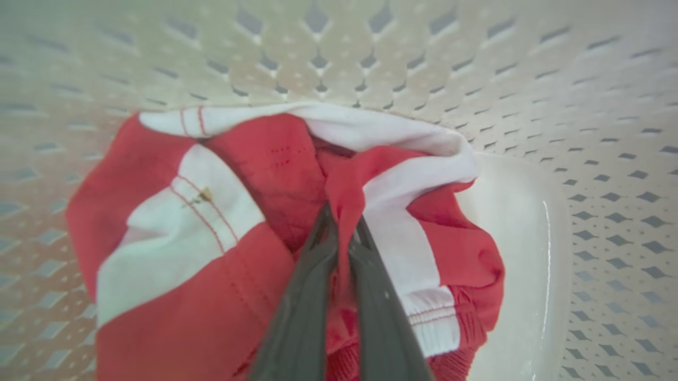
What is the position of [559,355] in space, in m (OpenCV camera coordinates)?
(0.137, 0.098, 0.154)

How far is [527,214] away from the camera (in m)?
0.167

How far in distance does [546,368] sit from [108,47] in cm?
26.9

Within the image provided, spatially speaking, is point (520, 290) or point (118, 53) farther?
point (520, 290)

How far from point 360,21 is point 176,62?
0.064 meters

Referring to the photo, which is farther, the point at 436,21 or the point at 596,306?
the point at 596,306

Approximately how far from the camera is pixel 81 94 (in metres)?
0.084

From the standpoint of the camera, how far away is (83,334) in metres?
0.112

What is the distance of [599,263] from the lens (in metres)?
0.137

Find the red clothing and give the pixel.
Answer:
(175, 296)

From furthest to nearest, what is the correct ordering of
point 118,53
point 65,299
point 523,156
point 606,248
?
point 523,156 > point 606,248 > point 65,299 > point 118,53

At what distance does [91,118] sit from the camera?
94 mm

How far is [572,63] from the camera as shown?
8.9 cm

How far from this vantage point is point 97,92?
0.087 metres

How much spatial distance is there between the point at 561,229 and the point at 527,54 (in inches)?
4.76

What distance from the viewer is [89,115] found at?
0.092 metres

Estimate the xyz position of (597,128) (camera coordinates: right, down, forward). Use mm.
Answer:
(124, -35, 119)

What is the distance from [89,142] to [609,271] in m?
0.259
